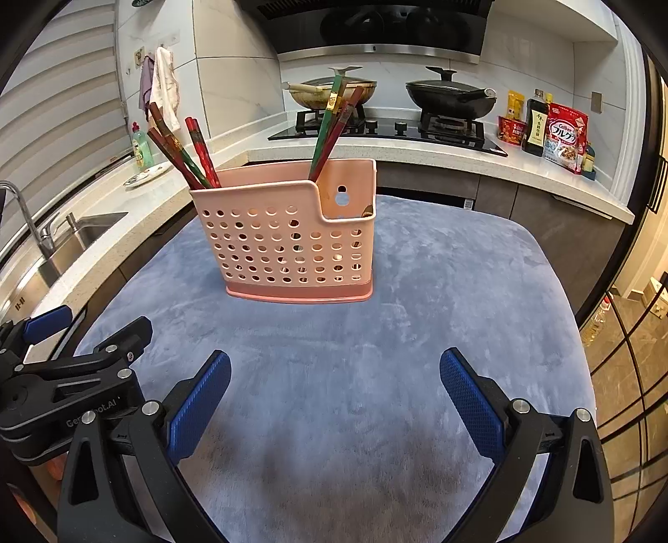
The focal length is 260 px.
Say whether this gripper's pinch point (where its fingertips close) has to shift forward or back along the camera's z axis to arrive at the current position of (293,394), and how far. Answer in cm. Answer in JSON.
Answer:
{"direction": "forward", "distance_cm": 8.8}

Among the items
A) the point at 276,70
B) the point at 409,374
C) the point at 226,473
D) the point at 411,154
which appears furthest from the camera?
the point at 276,70

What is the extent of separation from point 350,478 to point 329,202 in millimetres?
268

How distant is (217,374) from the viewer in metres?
0.10

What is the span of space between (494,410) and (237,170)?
0.30 m

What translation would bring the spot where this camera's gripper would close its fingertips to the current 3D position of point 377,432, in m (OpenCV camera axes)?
(0.034, 0.090, 0.059)

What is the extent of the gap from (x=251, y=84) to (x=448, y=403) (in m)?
1.16

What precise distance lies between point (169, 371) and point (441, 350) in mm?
291

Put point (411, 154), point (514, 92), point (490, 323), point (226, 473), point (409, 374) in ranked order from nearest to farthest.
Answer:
point (226, 473) < point (409, 374) < point (490, 323) < point (411, 154) < point (514, 92)

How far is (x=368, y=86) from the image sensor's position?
68.9 cm

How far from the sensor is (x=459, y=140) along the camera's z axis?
65.8cm

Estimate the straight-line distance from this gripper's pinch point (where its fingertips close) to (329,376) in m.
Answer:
0.11

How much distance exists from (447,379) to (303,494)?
14.9 centimetres

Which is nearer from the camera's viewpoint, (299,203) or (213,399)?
(213,399)

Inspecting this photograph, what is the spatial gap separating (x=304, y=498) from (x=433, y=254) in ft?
1.09

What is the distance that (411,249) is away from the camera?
361mm

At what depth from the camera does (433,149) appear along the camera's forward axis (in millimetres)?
569

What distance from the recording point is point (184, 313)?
0.29 m

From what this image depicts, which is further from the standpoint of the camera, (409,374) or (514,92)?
(514,92)

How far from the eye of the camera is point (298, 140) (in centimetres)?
68.8

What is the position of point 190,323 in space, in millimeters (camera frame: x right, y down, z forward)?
(-177, 52, 278)

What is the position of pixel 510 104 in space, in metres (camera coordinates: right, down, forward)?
(0.761, -0.768, 0.728)

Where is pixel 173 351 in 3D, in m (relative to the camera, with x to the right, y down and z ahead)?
(-0.186, 0.081, 0.248)

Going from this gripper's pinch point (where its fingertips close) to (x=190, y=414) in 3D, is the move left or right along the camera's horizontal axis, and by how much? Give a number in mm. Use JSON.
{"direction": "left", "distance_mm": 52}

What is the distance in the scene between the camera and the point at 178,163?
7.64 inches

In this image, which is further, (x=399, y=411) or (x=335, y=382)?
(x=335, y=382)

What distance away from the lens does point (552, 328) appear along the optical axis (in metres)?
0.24
